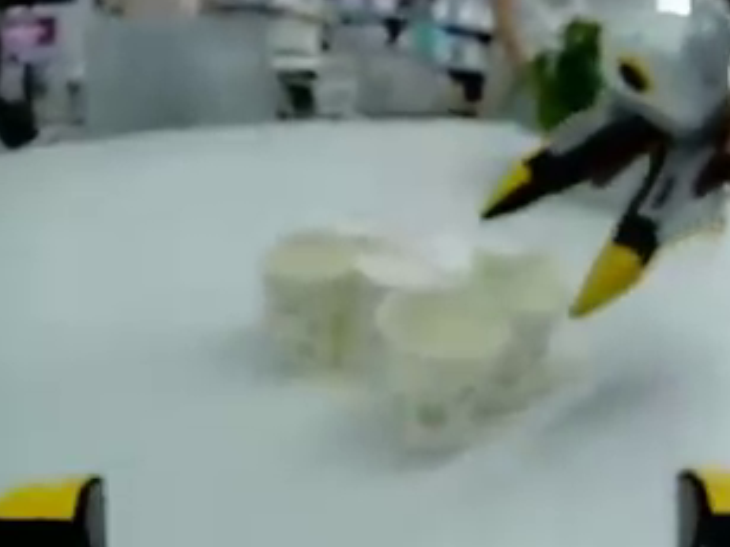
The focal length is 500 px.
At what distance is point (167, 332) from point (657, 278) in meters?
0.542

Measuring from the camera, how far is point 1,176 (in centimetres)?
70.6

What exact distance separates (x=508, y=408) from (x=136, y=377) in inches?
10.29

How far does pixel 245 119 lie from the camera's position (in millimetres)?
1086

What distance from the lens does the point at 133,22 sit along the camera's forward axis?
92.1 cm

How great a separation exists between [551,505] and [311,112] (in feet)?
8.859

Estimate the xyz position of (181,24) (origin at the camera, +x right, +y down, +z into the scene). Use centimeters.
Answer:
(-41.1, -54.7, 96.8)

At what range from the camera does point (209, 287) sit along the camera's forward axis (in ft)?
1.458

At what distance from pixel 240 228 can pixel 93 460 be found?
13.98 inches

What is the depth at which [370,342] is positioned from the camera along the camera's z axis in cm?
32.9

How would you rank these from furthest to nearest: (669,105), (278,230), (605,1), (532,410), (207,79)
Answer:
(605,1) > (207,79) > (278,230) > (532,410) > (669,105)

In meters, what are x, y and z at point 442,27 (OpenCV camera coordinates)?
(0.840, -2.724, 5.075)

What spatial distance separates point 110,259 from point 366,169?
0.465m

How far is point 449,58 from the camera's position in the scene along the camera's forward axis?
5.249m

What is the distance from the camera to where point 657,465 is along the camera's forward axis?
280 millimetres

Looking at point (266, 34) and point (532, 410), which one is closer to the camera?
point (532, 410)

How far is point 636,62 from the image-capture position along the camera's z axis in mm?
234

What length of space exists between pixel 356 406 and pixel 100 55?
38.66 inches

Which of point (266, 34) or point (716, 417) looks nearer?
point (716, 417)

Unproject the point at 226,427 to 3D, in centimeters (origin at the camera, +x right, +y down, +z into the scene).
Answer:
(-8.7, 9.6, 29.7)

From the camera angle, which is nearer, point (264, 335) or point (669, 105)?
point (669, 105)

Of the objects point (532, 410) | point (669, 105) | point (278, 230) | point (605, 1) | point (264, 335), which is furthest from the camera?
point (605, 1)

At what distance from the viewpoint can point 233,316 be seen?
409 millimetres
